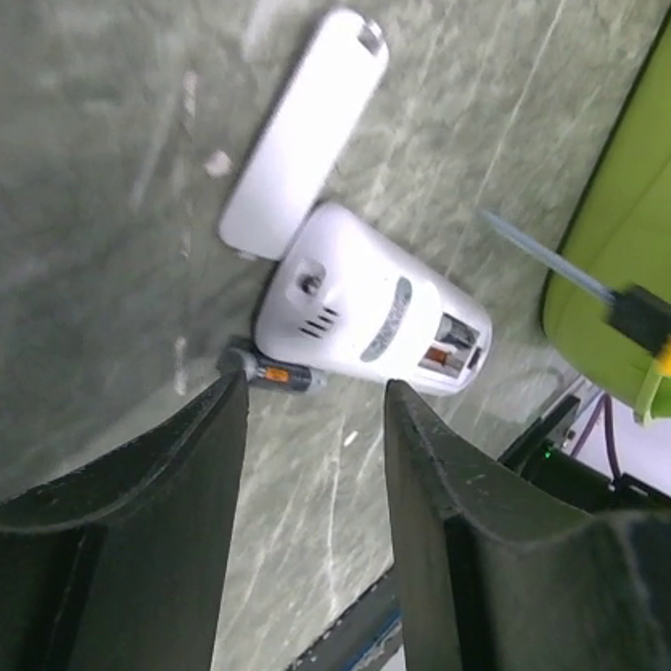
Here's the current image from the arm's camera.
the detached white cover plate longest visible dimension:
6.1cm
